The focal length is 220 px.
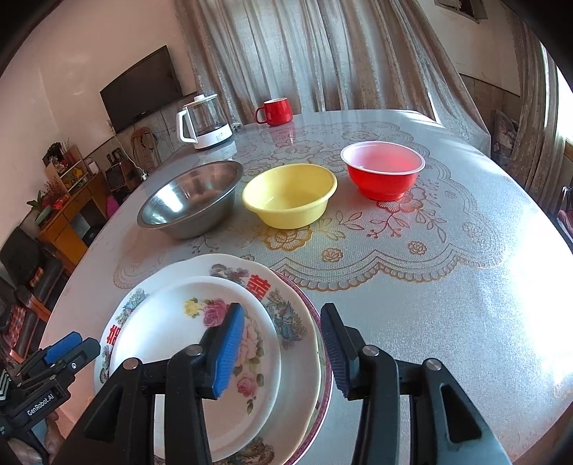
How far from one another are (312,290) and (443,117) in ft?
5.934

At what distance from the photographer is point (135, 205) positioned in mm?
454

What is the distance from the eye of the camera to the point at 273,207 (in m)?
0.292

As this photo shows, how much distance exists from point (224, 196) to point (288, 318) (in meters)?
0.169

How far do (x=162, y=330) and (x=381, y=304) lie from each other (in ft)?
0.643

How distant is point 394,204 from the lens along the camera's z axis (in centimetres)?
25.6

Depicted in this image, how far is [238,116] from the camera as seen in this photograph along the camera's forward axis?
1.645 m

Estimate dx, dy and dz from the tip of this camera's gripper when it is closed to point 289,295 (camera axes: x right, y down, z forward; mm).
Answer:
(5, -5, 21)

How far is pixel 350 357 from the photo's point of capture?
0.073 metres

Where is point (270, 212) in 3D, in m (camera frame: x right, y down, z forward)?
(-0.011, -0.039, 0.225)

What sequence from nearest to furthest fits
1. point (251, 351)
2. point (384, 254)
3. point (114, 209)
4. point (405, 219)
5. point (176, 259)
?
point (251, 351) < point (384, 254) < point (405, 219) < point (176, 259) < point (114, 209)

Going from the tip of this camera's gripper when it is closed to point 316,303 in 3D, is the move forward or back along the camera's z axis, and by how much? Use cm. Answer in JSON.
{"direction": "forward", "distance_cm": 5.8}

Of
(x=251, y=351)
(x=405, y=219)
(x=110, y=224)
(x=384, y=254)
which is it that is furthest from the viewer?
(x=110, y=224)

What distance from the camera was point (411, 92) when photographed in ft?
3.570

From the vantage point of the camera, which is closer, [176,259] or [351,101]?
[176,259]

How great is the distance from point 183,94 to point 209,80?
31.8cm

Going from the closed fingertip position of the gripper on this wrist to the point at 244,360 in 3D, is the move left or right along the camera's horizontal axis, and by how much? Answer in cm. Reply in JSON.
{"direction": "left", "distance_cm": 2.7}

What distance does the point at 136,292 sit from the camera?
0.182 metres

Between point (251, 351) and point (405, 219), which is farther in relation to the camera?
point (405, 219)

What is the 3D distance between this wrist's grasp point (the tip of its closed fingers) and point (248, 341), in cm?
4.3

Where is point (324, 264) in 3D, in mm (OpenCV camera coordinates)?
(42, 14, 214)

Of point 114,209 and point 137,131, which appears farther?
point 114,209

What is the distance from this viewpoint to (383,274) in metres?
0.190

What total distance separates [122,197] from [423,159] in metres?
2.836

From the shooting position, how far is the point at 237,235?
0.274m

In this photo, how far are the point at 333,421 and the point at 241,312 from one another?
102 millimetres

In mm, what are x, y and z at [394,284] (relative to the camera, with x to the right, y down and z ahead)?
(103, 31, 180)
